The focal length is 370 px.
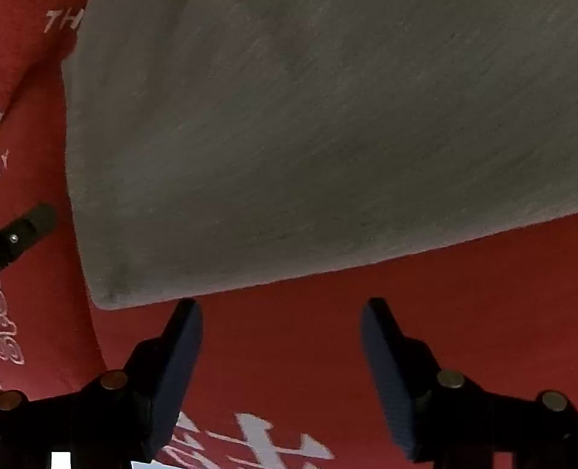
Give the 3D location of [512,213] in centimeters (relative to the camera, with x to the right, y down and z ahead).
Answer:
(8.2, -0.6, 12.0)

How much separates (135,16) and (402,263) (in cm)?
23.5

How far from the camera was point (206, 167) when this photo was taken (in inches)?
7.37

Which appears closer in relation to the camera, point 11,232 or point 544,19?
point 544,19

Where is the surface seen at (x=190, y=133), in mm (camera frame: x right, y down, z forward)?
(-52, -53, 189)

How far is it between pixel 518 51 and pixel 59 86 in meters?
0.441

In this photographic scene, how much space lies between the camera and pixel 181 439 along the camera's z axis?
27.4 cm

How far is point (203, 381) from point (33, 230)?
0.479ft

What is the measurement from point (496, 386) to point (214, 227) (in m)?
0.157

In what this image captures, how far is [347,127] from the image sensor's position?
14.8 cm

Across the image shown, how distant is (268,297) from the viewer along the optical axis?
0.628ft

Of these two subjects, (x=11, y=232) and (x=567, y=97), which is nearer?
(x=567, y=97)

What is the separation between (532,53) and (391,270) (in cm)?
10.5

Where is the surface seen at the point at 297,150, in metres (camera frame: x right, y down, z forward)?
(0.004, -0.037, 0.162)

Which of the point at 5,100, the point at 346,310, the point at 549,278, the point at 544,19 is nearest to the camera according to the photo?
the point at 544,19

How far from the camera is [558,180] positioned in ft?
0.356

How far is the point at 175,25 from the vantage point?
0.614 ft

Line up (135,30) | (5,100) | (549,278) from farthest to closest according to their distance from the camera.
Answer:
(5,100)
(135,30)
(549,278)

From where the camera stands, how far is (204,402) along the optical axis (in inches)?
9.32

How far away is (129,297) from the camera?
0.233 meters

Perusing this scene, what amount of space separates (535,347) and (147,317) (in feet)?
0.801

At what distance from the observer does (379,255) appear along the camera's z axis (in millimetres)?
151

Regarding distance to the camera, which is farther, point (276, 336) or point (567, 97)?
point (276, 336)
